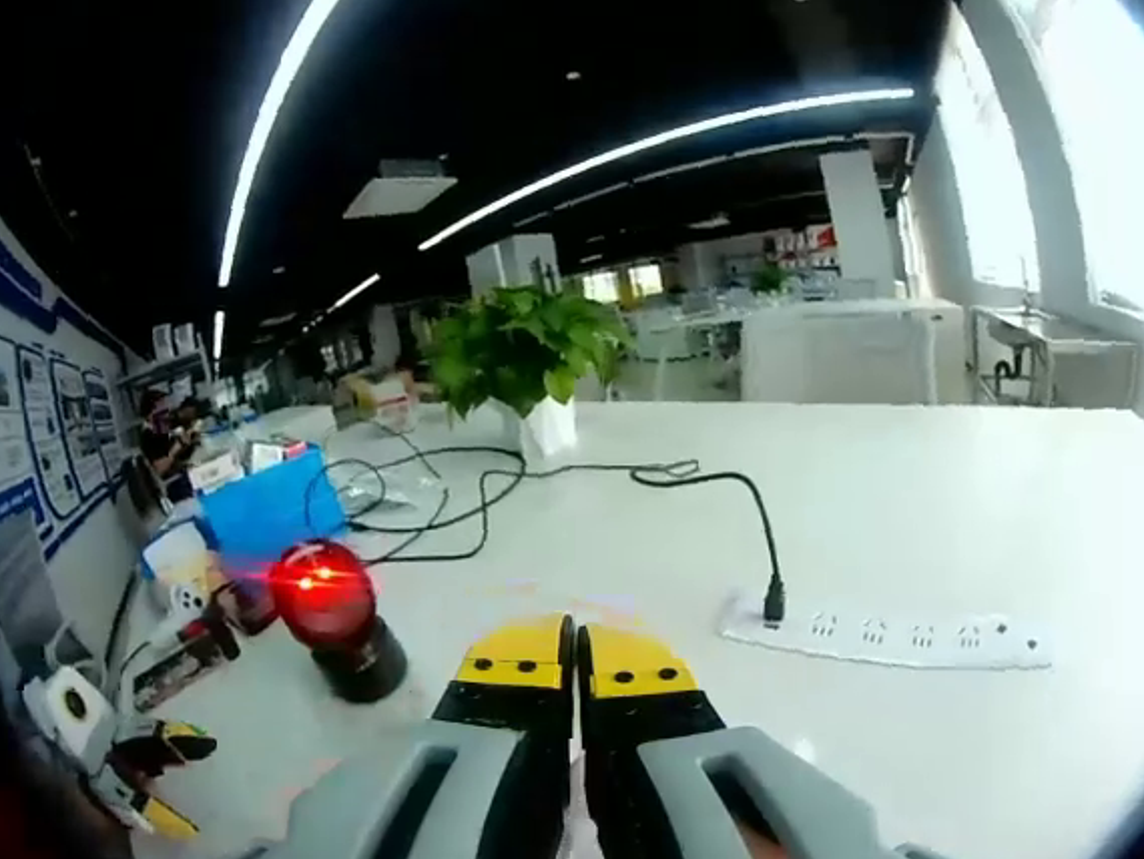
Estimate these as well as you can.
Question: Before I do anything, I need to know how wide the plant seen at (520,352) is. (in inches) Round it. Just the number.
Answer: 8

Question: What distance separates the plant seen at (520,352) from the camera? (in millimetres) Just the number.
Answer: 661

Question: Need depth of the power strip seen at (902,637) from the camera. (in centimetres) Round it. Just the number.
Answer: 22

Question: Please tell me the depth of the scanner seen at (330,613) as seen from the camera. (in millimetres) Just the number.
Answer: 249

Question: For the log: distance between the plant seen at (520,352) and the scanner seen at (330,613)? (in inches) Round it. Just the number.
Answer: 19

